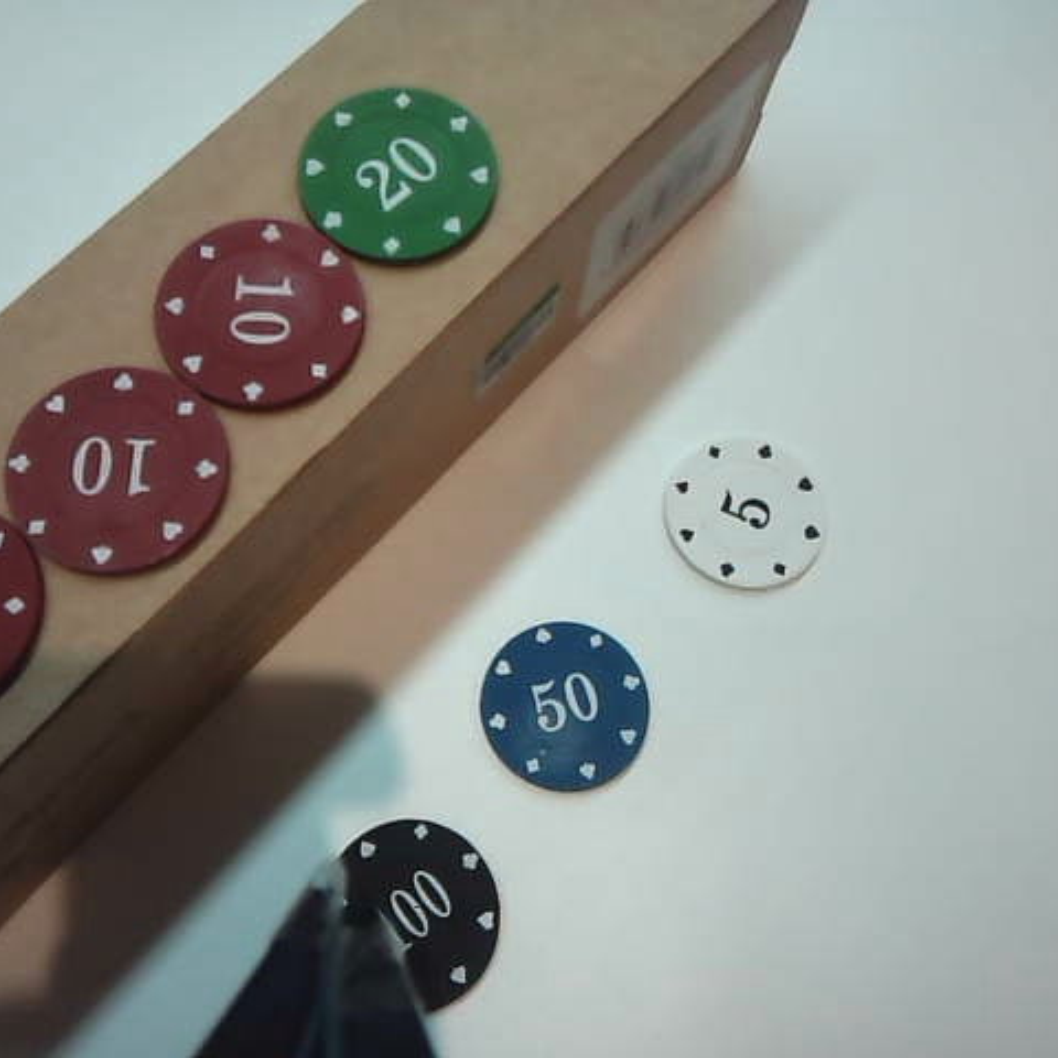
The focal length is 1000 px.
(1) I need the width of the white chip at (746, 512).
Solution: Around 0.038 m, I'd say.
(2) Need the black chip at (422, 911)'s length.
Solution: Around 0.037 m, longest side.
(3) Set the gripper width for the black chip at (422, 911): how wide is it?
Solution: About 0.023 m.
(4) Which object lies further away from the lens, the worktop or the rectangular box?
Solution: That would be the worktop.
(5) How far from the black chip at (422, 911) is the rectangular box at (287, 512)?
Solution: About 0.094 m apart.
